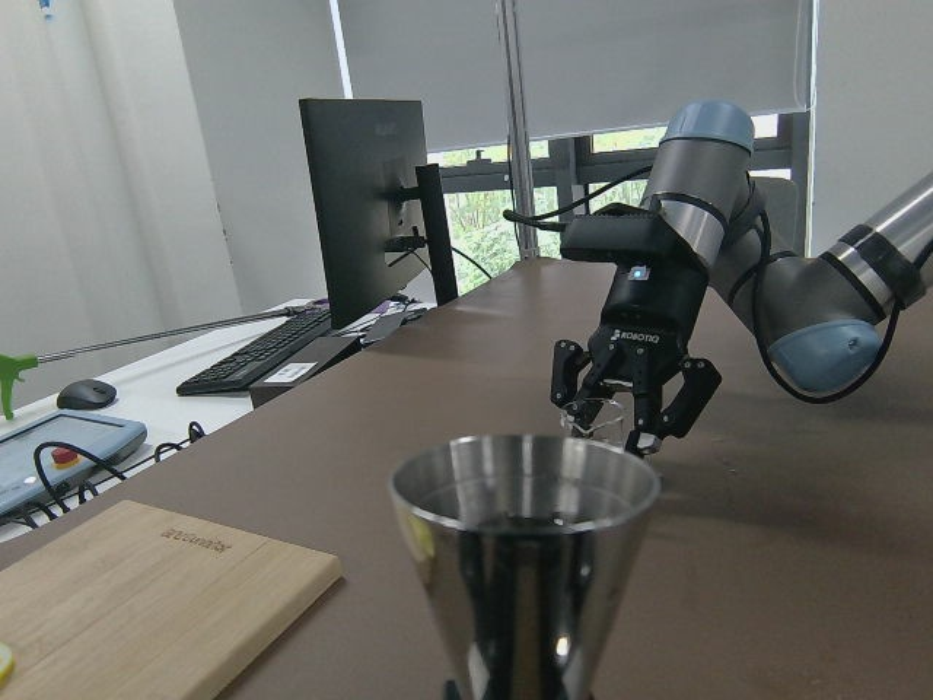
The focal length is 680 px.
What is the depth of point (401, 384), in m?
0.819
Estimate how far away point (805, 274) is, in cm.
56.2
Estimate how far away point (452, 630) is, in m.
0.141
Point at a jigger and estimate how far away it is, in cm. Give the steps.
Position in the image: (510, 605)
Opposite edges: (416, 568), (630, 568)
Size in the image = 630 - 416 = 214 px
Actual size: about 4.5 cm
Distance from the camera = focal length * actual size / size in the image = 680 * 4.5 / 214 = 14.3 cm
